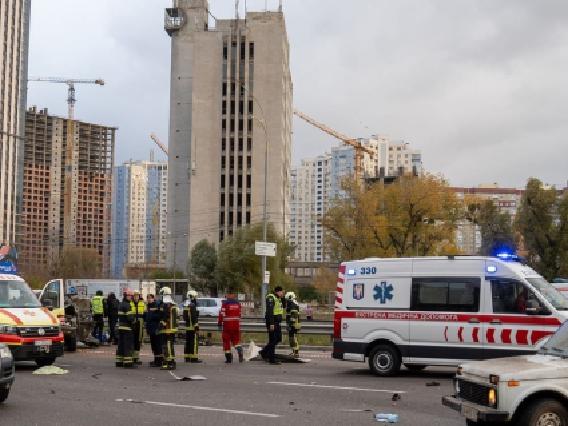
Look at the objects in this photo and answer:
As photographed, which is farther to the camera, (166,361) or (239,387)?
(166,361)

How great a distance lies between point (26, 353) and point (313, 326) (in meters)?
14.2

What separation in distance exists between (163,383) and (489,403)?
7.58 meters

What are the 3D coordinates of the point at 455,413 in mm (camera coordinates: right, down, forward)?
(2390, 2812, 10847)

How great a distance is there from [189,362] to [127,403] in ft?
24.2

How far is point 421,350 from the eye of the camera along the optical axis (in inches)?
604

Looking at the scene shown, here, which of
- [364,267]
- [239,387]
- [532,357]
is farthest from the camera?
[364,267]

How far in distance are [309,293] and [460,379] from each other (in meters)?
64.7

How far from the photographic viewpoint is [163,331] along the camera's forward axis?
55.6ft

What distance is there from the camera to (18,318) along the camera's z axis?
16151 millimetres

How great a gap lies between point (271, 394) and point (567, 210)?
132 feet

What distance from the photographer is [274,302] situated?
60.6ft

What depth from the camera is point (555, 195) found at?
48.9 m

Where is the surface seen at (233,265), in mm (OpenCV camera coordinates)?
(-4321, 4395, 63570)

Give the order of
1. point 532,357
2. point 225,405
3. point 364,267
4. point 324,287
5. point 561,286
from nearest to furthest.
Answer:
point 532,357
point 225,405
point 364,267
point 561,286
point 324,287

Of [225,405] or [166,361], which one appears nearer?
[225,405]

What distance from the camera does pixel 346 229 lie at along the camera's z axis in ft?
181

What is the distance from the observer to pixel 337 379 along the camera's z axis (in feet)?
49.9

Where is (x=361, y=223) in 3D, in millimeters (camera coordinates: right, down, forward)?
(5510, 755, 54438)

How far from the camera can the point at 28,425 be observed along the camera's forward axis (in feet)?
31.0

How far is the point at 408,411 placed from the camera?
1105 cm

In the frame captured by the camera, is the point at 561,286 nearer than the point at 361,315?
No

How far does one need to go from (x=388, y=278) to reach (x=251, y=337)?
42.5ft
